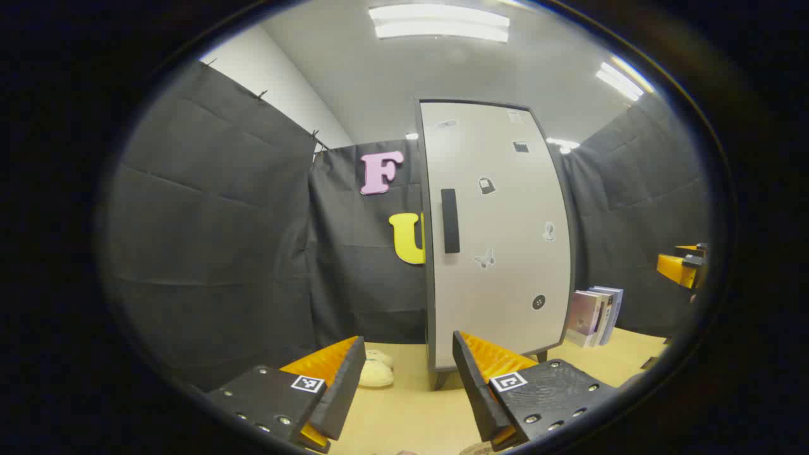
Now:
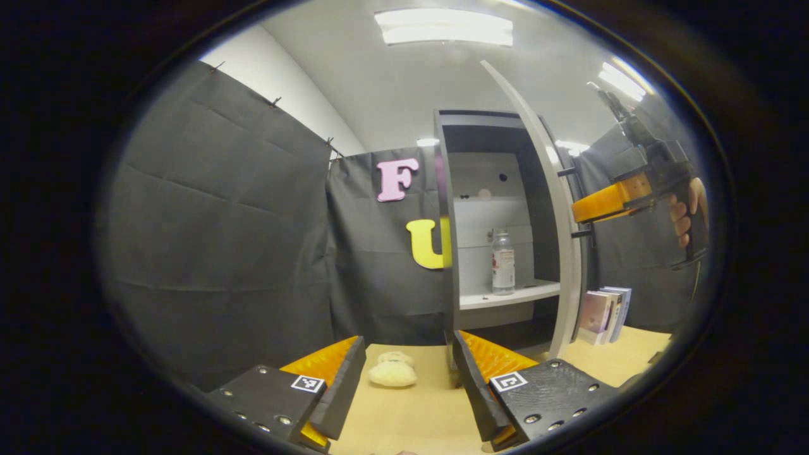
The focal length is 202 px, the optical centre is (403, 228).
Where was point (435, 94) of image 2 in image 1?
[428, 87]
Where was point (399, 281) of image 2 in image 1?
[380, 277]
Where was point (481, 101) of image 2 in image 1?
[476, 94]
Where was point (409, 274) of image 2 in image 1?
[391, 269]
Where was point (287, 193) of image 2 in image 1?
[267, 186]
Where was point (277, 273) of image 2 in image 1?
[254, 267]
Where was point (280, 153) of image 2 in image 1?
[261, 146]
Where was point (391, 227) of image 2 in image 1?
[374, 220]
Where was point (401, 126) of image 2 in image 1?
[395, 120]
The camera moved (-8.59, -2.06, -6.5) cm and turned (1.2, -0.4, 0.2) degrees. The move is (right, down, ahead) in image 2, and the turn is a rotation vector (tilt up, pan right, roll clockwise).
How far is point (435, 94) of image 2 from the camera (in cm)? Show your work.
Same point in image 1: (428, 87)
Lens distortion: too large to triangulate
Depth ≈ 208.0 cm
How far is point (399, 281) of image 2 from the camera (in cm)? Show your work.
Same point in image 1: (380, 277)
Lens distortion: too large to triangulate
Depth ≈ 105.6 cm
